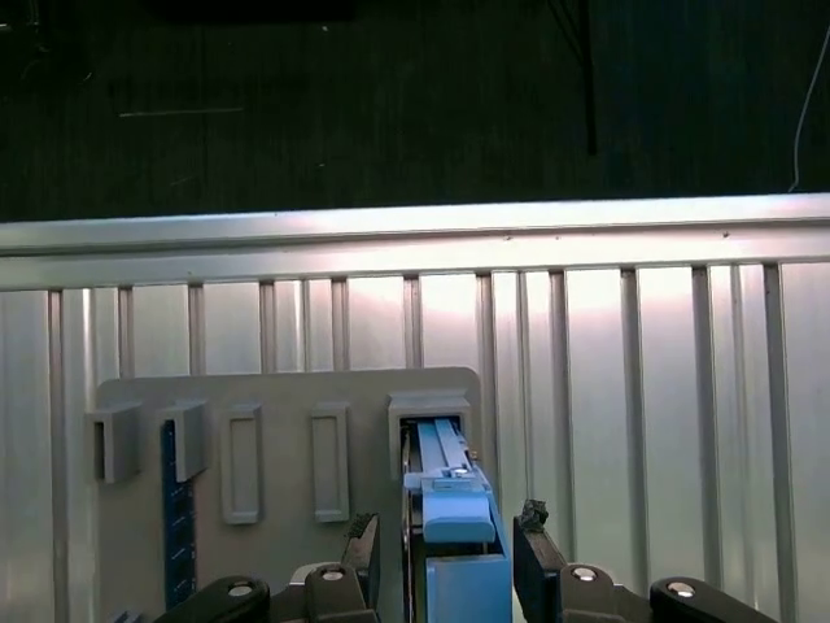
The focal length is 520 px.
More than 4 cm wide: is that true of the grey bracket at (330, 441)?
No.
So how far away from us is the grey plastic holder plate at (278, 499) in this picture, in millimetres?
270
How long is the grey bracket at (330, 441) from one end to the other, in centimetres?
6.0
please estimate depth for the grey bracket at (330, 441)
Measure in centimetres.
26.5
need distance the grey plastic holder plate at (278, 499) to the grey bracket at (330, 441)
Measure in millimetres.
43
